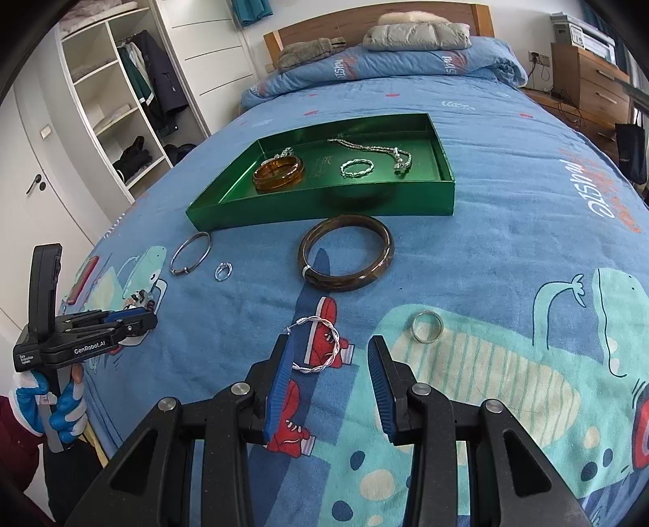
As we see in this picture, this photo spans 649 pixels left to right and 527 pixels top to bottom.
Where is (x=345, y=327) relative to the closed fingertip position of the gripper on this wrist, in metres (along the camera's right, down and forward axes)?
(0.009, -0.003, 0.032)

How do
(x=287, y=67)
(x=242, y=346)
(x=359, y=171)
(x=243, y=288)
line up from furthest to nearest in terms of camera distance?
(x=287, y=67), (x=359, y=171), (x=243, y=288), (x=242, y=346)

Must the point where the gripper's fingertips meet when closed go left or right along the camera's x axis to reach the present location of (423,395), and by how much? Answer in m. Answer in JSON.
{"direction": "right", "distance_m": 0.029}

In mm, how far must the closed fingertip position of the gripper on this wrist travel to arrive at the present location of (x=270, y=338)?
62

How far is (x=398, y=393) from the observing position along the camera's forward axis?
0.073 meters

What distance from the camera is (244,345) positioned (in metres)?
0.175

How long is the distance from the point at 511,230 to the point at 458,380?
0.455ft

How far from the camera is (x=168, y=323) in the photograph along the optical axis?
217mm

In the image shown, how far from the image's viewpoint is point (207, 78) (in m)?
1.109

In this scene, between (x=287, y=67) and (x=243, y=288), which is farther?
(x=287, y=67)

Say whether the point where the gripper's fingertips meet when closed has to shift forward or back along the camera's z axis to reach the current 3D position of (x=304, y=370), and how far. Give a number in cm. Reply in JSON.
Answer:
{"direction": "forward", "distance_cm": 2.2}

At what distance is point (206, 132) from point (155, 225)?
52.36 inches

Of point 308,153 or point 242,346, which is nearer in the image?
point 242,346

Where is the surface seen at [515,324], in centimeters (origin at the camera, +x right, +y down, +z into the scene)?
(11.8, 3.0, 12.5)

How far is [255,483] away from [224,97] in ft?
6.379

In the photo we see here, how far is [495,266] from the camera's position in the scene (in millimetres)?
155

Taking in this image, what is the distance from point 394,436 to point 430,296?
0.113 meters

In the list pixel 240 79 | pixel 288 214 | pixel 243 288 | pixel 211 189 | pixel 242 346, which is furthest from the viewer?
pixel 240 79

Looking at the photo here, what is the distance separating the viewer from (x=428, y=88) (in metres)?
0.609

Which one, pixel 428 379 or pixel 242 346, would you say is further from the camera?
pixel 242 346

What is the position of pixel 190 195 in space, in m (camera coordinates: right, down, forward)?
(-0.268, -0.157, 0.409)

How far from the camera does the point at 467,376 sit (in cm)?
12.0

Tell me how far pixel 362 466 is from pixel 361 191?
20.0cm

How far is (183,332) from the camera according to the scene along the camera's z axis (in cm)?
20.2

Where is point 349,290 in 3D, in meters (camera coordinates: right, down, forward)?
(0.014, 0.010, 0.176)

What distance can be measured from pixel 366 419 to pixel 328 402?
2.5 cm

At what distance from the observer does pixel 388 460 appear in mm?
105
